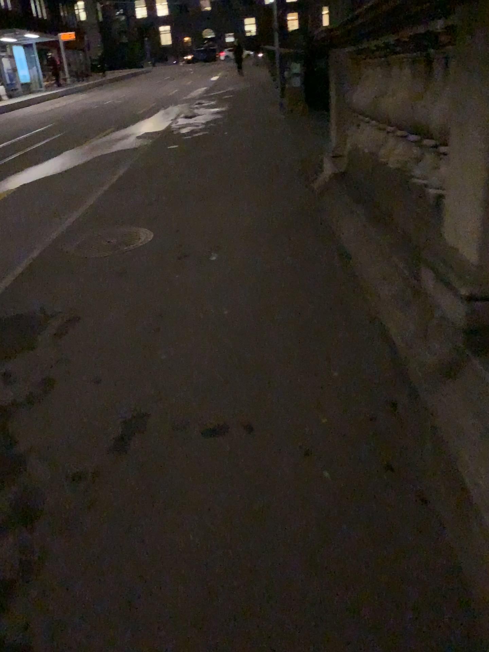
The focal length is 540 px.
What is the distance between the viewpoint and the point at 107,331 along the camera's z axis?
3.00 m

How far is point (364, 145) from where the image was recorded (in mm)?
3609

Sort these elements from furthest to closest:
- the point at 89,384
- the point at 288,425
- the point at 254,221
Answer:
the point at 254,221
the point at 89,384
the point at 288,425

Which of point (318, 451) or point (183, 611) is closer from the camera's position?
point (183, 611)

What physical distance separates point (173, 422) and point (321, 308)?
1.16 meters

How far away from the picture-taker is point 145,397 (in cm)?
238

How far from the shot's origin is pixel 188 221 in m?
4.77

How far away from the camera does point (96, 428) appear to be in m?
2.21

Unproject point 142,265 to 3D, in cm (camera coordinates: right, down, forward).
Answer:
(-73, -39, 391)

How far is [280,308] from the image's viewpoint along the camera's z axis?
9.99ft

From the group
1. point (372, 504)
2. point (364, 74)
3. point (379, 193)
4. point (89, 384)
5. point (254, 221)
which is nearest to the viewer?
point (372, 504)

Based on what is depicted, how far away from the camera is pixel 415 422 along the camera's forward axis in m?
1.82

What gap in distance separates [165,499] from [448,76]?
63.0 inches

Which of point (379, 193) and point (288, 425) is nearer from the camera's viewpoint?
point (288, 425)

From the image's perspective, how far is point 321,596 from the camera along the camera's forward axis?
142cm

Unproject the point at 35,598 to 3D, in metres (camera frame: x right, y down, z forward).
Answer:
(-0.59, 0.79, 1.53)

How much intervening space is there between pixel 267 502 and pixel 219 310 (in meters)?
1.51

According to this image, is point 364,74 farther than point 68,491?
Yes

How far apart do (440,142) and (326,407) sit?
1192 millimetres

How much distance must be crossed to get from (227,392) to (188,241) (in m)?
2.17

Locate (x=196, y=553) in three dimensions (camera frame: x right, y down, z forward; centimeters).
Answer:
(-14, 70, 161)

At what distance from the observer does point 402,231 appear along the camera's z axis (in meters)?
2.51

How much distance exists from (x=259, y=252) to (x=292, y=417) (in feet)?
6.39
